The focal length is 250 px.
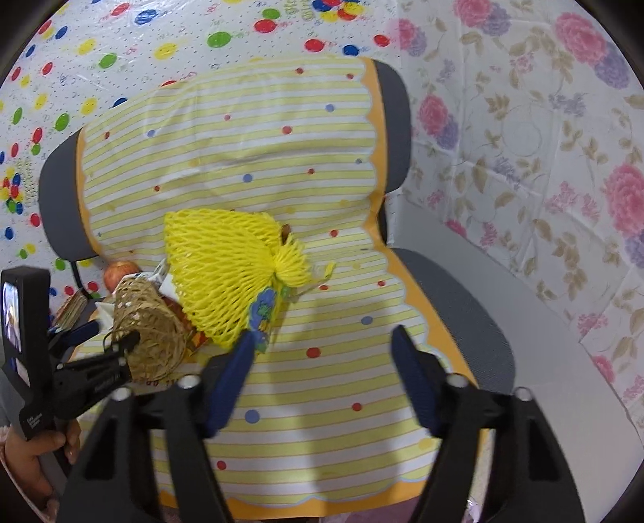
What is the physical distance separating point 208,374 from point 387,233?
43.4 centimetres

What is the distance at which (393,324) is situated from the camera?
288 millimetres

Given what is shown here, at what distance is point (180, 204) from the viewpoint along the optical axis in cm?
34.7

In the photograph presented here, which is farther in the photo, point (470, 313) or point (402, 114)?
point (402, 114)

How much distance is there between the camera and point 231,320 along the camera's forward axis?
23.2 cm

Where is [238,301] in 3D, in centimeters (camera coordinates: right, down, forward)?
(-8.3, 3.0, 23.8)

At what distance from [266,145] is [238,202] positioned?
103mm

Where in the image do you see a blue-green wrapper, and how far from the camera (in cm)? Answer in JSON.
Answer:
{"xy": [262, 318], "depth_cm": 23.9}

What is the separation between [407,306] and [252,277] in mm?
197

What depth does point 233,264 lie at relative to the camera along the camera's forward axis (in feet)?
0.774

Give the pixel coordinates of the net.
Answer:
[217,266]

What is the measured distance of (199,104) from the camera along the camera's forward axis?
0.290 m

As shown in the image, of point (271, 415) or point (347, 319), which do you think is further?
point (347, 319)

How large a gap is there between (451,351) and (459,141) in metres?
0.472

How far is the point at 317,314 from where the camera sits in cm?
31.7

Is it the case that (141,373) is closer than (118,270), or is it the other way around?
(141,373)

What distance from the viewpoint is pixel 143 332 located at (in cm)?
20.2

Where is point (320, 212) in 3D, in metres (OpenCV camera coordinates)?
(0.000, -0.101, 0.419)

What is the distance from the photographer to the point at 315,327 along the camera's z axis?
29.8cm

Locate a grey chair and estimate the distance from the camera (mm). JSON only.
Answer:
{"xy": [463, 306], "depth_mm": 291}
